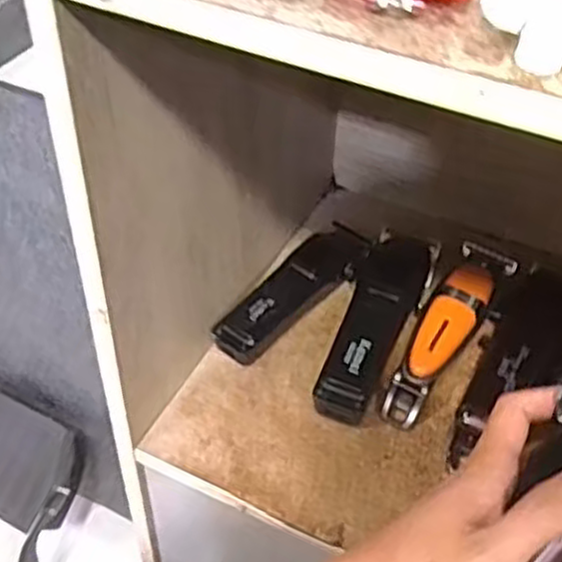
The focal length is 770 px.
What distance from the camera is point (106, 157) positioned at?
33.3 centimetres

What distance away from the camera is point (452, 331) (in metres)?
0.500

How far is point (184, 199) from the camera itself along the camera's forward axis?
417mm

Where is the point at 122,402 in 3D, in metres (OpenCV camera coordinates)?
(-0.089, 0.068, 0.438)

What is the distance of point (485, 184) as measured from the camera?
1.902 ft

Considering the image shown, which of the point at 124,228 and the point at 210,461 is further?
the point at 210,461

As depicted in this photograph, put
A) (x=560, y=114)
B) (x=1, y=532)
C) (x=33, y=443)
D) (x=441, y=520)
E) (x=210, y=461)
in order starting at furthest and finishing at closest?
1. (x=1, y=532)
2. (x=33, y=443)
3. (x=210, y=461)
4. (x=441, y=520)
5. (x=560, y=114)

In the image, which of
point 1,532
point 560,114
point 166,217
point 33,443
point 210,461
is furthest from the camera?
point 1,532

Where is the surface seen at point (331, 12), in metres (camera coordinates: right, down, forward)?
(0.016, -0.085, 0.244)

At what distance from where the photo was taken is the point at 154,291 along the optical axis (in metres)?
0.422

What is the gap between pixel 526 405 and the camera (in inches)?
15.49

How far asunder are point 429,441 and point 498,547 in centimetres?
13.8

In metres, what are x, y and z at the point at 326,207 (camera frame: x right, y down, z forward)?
(0.038, -0.061, 0.639)

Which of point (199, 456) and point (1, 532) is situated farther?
point (1, 532)

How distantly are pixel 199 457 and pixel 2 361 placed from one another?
0.787m

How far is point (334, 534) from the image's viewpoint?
1.429 feet

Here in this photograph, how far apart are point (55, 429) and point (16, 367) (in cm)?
12.0

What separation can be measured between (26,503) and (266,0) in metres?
1.009

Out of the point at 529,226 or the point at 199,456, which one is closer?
the point at 199,456

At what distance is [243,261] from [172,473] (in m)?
0.147

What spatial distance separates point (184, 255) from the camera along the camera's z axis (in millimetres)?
442

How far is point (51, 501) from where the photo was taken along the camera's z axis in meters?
1.113

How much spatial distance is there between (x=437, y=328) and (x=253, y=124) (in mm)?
177
